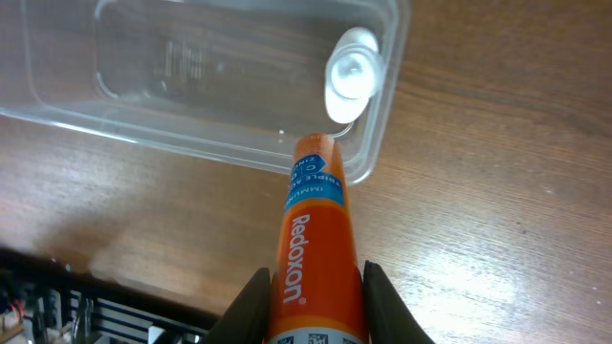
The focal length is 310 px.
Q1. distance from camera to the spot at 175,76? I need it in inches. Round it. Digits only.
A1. 13

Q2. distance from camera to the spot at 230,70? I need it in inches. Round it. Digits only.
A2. 12

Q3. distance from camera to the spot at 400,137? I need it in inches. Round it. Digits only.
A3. 12

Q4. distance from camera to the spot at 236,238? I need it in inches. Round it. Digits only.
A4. 14

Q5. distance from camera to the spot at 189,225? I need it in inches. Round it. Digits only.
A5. 15

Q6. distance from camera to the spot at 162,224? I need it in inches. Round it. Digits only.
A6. 15

